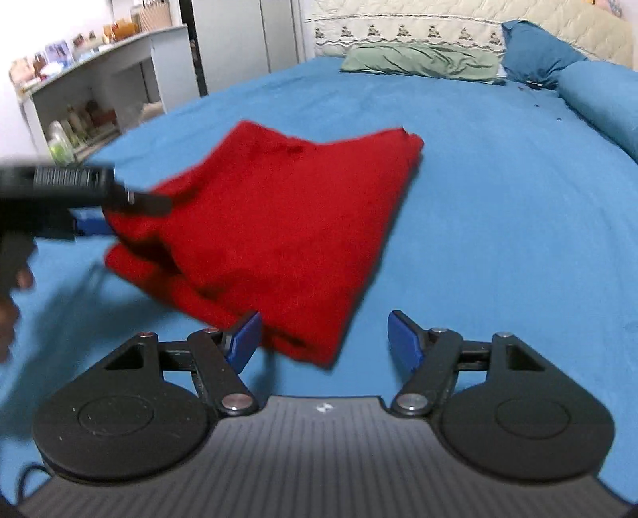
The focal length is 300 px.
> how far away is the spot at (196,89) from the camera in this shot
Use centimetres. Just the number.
97.0
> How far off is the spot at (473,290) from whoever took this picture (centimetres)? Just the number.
17.4
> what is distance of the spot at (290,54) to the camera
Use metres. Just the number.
1.546
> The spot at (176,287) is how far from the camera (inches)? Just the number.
7.0
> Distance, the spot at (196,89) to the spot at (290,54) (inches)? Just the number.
34.4
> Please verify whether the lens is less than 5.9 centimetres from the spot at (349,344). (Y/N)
N
